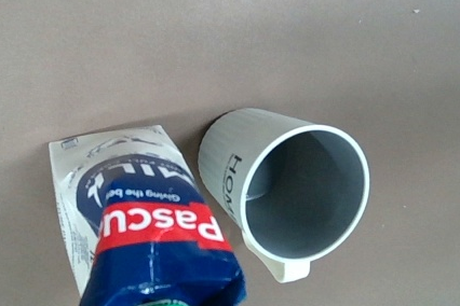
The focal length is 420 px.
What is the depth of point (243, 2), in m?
0.290
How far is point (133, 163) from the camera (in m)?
0.182
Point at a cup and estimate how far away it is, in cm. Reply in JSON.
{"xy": [287, 178], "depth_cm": 31.8}
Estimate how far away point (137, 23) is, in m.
0.274
